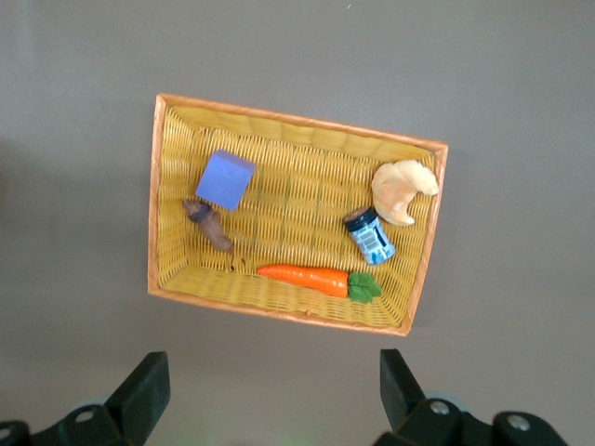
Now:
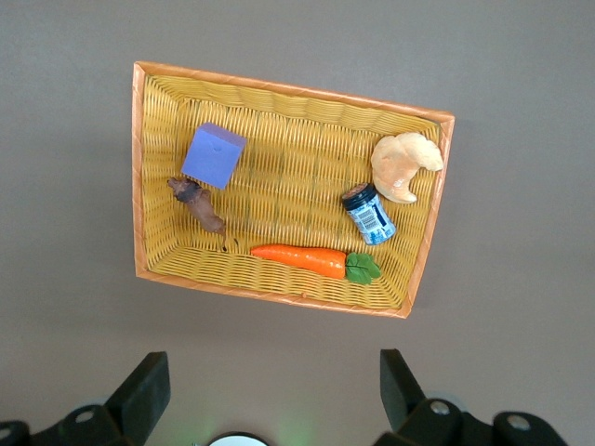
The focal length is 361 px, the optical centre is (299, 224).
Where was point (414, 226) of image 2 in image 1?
[412, 247]
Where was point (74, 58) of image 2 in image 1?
[99, 90]
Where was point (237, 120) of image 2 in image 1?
[247, 147]
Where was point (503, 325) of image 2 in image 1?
[500, 344]
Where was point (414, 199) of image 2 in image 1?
[412, 221]
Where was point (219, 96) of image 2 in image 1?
[232, 125]
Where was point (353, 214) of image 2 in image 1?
[355, 235]
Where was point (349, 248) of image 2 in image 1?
[351, 268]
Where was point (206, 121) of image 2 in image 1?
[219, 148]
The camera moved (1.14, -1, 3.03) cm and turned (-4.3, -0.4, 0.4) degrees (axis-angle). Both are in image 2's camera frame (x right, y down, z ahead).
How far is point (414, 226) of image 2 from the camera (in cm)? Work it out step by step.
In image 1: (412, 247)
Lens distortion: small
With the camera's turn undone = (412, 247) rotated by (4.3, 0.4, -0.4) degrees = (415, 219)
Disparity in y = 219 − 226 = -7 px, too small to triangulate
Depth ≈ 49.3 cm
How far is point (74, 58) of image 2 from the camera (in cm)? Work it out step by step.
In image 1: (99, 90)
Lens distortion: small
With the camera's turn undone = (99, 90) rotated by (4.3, 0.4, -0.4) degrees = (95, 60)
Disparity in x = 95 − 74 = 21 px
Pixels from centre = 95 − 299 = -204 px
Depth = (focal length × move right − pixels from centre × move ahead) / disparity = (361 × 1.14 − (-204) × 3.03) / 21 = (411.54 − (-618.12)) / 21 = 1029.66 / 21 = 49.0 cm
